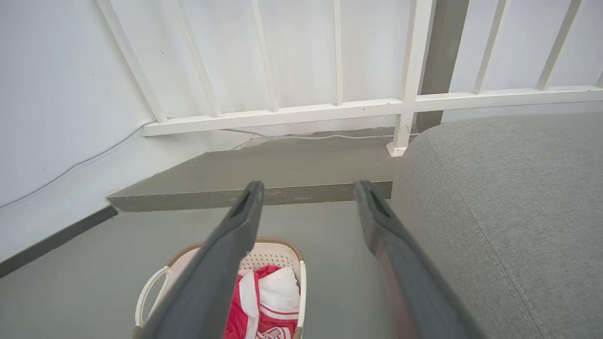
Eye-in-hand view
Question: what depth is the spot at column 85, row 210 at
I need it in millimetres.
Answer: about 738 millimetres

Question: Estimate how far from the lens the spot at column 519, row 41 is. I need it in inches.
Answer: about 26.3 inches

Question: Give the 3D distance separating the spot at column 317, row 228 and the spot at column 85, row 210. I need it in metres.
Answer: about 0.770 metres

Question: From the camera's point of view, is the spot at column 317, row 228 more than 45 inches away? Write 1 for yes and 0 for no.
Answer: 0

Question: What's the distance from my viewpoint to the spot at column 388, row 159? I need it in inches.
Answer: about 29.7 inches

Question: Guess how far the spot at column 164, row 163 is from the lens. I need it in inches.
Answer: about 33.6 inches

